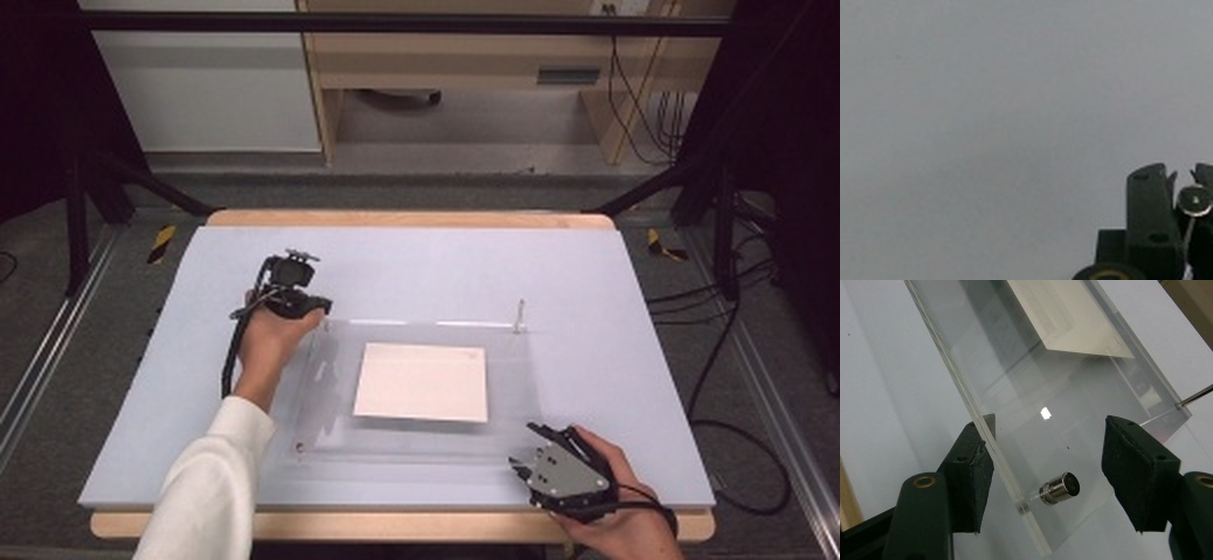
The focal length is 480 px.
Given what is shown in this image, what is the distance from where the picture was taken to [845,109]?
0.169 meters

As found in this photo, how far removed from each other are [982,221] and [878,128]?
0.045 m

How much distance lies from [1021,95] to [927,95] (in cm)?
3.0

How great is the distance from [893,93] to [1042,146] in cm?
5.1

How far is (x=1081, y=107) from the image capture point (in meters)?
0.160

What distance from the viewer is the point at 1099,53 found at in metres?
0.168

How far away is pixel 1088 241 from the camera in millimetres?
142

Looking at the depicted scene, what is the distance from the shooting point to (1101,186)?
148 mm

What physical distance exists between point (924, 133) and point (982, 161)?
0.021 metres

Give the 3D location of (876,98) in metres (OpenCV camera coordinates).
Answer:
(-0.047, -0.013, 0.169)

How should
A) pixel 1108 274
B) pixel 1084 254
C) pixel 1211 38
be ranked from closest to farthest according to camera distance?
pixel 1108 274
pixel 1084 254
pixel 1211 38

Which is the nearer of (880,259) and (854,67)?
(880,259)

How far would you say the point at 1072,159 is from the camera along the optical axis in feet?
0.502

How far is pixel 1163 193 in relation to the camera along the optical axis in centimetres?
9.2

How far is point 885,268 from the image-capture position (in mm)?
146

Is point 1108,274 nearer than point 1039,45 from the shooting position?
Yes

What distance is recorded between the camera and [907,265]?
0.146 meters

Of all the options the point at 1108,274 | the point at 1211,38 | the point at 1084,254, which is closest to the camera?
the point at 1108,274

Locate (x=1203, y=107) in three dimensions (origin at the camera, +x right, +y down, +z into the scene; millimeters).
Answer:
(59, -12, 155)

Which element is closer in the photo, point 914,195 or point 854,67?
point 914,195

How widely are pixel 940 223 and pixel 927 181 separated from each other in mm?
14

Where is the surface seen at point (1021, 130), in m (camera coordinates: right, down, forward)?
(-0.001, -0.003, 0.159)

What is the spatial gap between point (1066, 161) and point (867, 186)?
60mm
